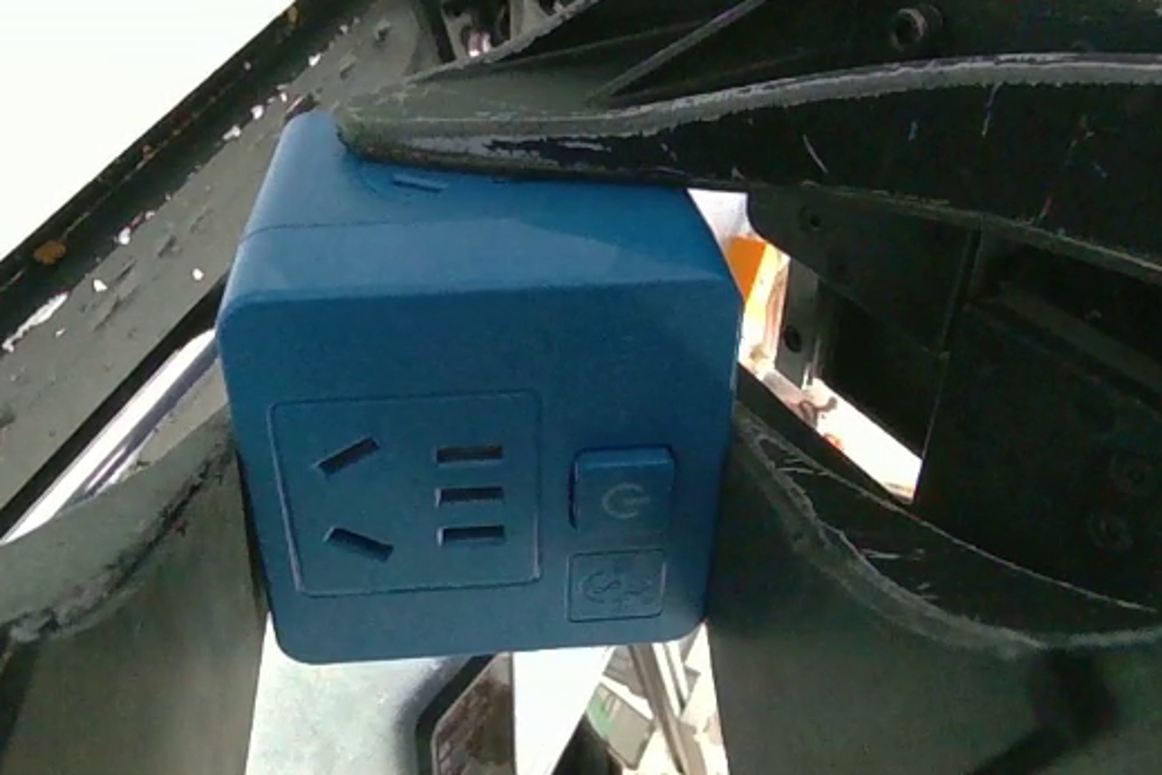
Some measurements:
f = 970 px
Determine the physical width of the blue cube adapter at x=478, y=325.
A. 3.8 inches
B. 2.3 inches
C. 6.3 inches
B. 2.3 inches
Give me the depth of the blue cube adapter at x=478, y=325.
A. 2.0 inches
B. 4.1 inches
B. 4.1 inches
